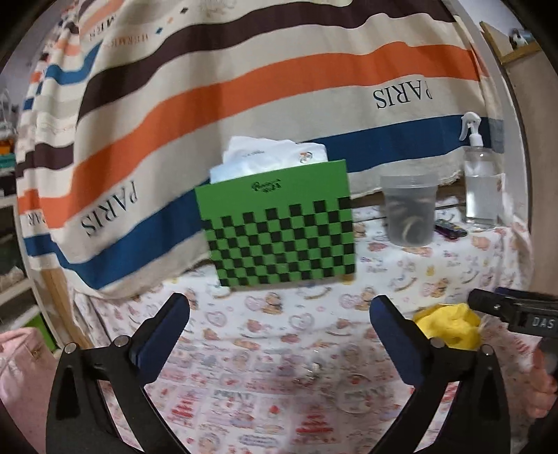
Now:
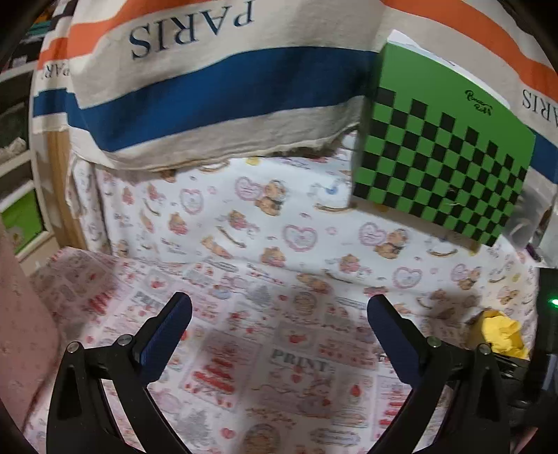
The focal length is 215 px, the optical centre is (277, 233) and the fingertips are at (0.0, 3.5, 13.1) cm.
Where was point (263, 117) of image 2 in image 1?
[168, 253]
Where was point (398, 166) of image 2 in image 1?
[234, 260]
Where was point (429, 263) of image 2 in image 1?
[312, 305]
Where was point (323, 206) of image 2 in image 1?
[217, 296]
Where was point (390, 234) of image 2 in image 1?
[265, 298]
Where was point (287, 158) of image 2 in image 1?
[194, 270]
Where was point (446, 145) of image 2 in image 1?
[256, 232]
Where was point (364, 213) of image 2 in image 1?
[241, 292]
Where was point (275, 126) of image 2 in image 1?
[177, 256]
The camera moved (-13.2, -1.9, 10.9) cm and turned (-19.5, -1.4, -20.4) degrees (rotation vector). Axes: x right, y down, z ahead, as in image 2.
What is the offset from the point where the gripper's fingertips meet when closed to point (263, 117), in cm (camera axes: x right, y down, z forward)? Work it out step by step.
Match in image 1: (168, 253)
Lens distortion: too large to triangulate
Estimated depth ≈ 17.8 cm
Right of the camera ≈ -1.3 cm
Down from the camera ≈ -10.7 cm
Offset = (right, down, depth) − fingertips = (-1.3, -10.7, 17.8) − (0.0, 3.5, 13.1) = (-1.3, -14.2, 4.7) cm
Between the fingers? no
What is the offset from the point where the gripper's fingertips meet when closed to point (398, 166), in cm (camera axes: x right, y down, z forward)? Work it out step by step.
Match in image 1: (234, 260)
Lens distortion: too large to triangulate
Estimated depth ≈ 14.0 cm
Right of the camera ≈ 9.2 cm
Down from the camera ≈ -5.1 cm
Offset = (right, down, depth) − fingertips = (9.2, -5.1, 14.0) − (0.0, 3.5, 13.1) = (9.2, -8.6, 0.9) cm
Between the fingers? no
